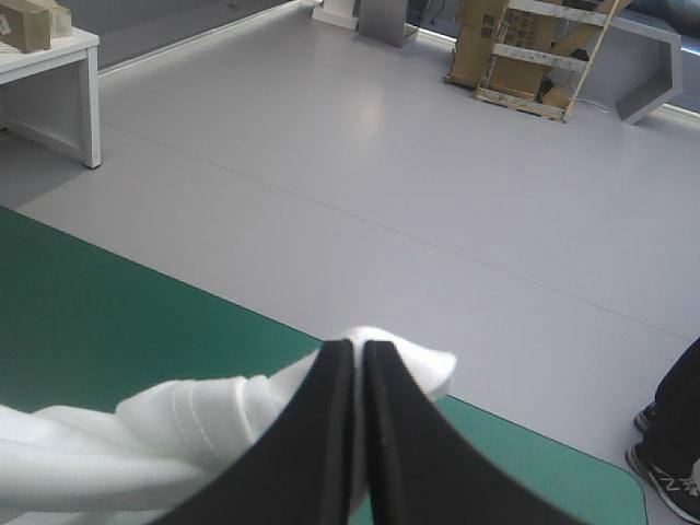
[INFO] the point at [188, 302] camera range: 833 millimetres.
[INFO] the point at [25, 323] camera range: 734 millimetres.
[INFO] the point at [124, 366] camera range: 712 millimetres.
[INFO] the point at [398, 458] camera range: 74 millimetres.
[INFO] the point at [436, 454] camera range: 75 millimetres.
